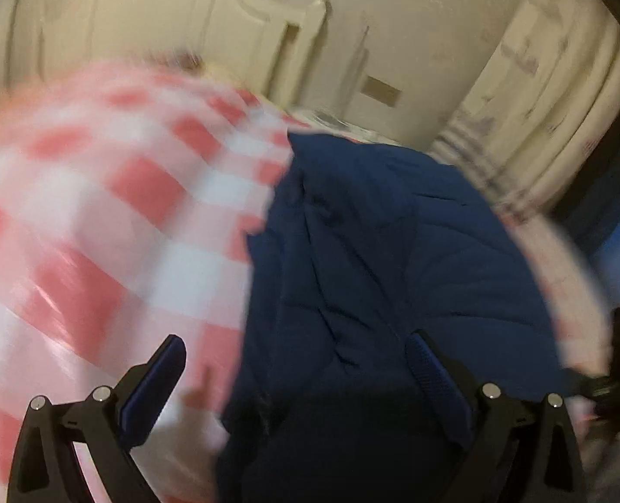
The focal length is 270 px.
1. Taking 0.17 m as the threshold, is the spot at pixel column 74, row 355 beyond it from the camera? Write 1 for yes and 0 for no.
0
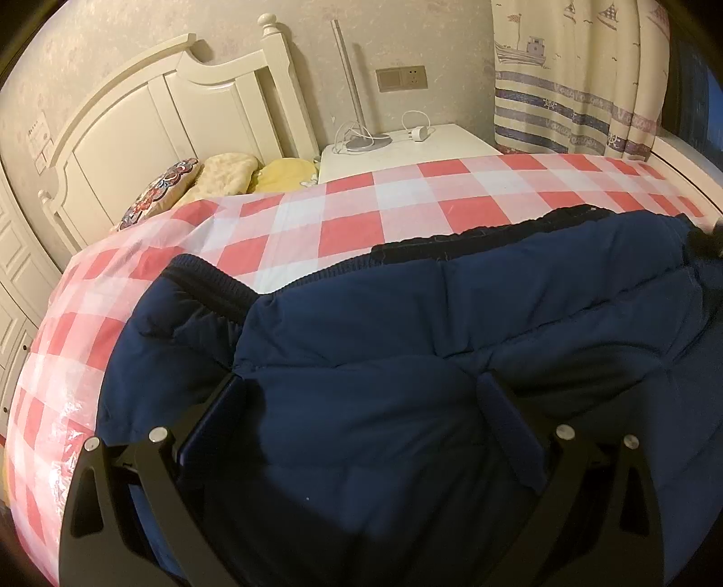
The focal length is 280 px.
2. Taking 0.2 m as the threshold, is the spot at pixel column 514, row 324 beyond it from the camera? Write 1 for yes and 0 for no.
0
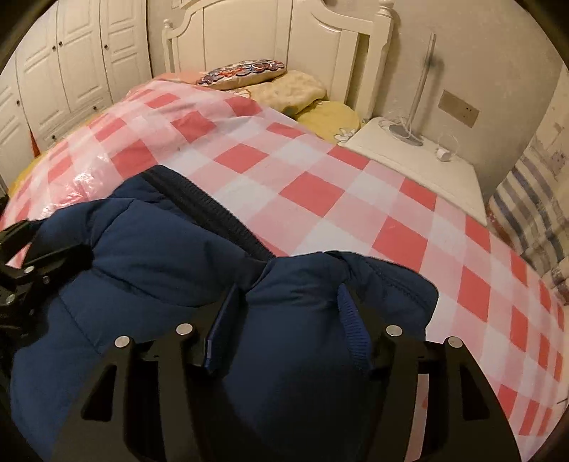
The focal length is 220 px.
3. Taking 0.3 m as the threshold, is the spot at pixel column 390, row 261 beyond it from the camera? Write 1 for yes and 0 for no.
0
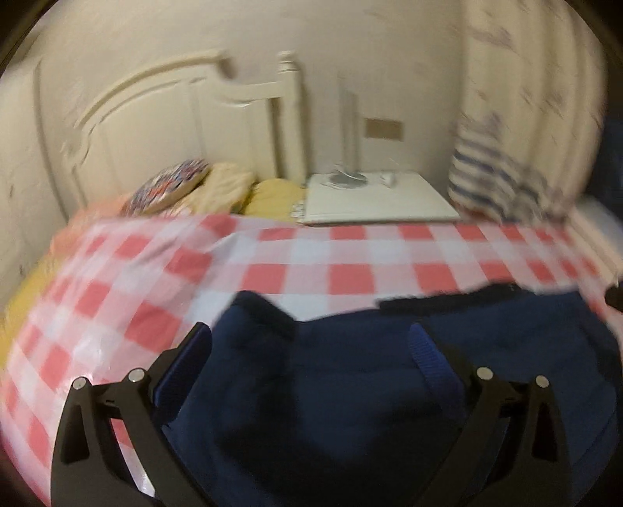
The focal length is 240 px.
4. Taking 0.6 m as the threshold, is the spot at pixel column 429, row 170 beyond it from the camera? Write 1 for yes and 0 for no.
1
